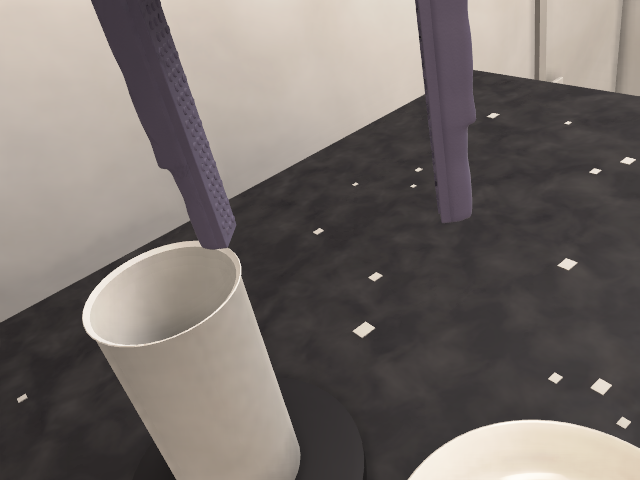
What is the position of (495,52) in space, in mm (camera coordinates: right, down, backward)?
(444, -474, -1473)

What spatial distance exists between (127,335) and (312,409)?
0.17 meters

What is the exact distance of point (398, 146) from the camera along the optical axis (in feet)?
2.91

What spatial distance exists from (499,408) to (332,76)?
86.0 centimetres

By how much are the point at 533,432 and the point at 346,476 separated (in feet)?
0.45

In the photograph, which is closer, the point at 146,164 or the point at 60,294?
the point at 60,294

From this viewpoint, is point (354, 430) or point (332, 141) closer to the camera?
point (354, 430)

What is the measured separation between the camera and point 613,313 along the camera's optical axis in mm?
528

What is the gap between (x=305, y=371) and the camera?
545mm

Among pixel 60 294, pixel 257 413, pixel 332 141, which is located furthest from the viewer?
pixel 332 141

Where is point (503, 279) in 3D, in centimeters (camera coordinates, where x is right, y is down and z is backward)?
(18.7, 4.0, -59.5)

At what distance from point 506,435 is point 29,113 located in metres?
0.79

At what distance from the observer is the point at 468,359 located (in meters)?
0.52

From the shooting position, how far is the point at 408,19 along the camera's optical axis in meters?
1.26

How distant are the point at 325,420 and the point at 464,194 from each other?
1.054 ft

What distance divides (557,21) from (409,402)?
4.726 ft

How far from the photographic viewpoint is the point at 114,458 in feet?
1.66

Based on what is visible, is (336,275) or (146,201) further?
(146,201)

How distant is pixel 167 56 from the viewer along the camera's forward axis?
0.624 feet

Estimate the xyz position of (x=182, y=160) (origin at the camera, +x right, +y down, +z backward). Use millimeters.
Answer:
(-48, -28, -203)

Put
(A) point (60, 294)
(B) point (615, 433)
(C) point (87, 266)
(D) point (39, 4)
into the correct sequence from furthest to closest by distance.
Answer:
(C) point (87, 266), (D) point (39, 4), (A) point (60, 294), (B) point (615, 433)

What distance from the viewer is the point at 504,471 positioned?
0.40 metres

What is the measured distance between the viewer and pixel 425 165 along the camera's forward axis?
82.3 cm
